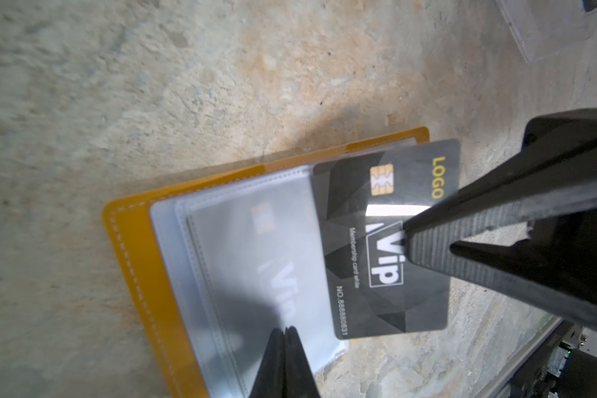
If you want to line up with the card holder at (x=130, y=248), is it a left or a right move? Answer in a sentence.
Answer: Compared with the jaws, the card holder at (x=130, y=248) is off to the left.
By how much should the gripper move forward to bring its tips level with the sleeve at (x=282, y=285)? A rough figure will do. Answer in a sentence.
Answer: Depth-wise, along the approach, the sleeve at (x=282, y=285) lies in front of the fingers by 0.01 metres.
